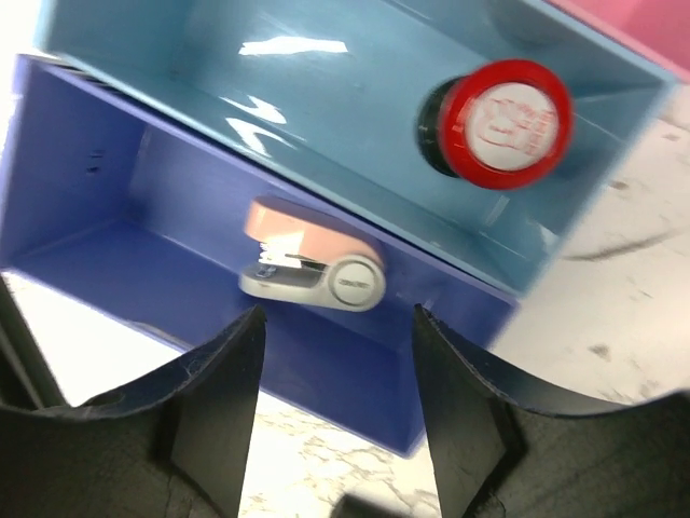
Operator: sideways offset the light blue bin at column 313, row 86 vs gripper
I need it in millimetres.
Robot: left 11 millimeters
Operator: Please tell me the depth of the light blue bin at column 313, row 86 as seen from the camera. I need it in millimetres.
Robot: 189 millimeters
